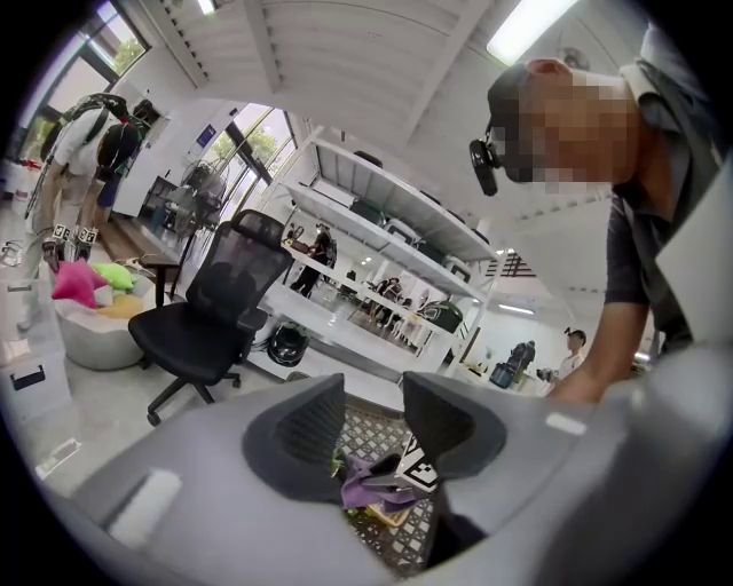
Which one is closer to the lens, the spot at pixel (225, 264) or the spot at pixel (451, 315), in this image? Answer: the spot at pixel (225, 264)
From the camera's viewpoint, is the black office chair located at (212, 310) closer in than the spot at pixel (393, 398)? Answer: yes
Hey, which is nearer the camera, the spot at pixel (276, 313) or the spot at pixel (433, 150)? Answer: the spot at pixel (276, 313)
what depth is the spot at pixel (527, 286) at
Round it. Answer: 3.3m
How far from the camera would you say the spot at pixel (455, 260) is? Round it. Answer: 1.5m
